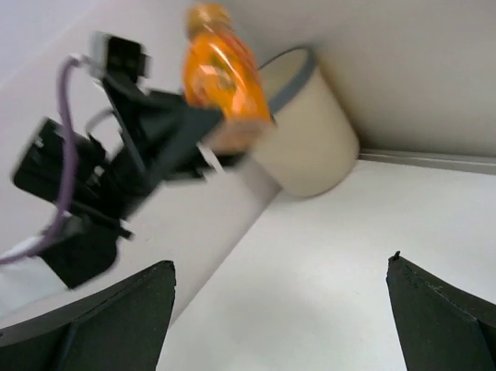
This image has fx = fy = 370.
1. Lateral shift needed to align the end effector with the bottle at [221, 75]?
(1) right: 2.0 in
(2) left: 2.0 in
2
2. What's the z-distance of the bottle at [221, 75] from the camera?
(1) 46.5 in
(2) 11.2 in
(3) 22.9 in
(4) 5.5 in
2
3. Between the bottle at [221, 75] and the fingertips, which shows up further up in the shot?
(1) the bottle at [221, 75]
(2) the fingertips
1
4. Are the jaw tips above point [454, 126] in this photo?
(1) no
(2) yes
1
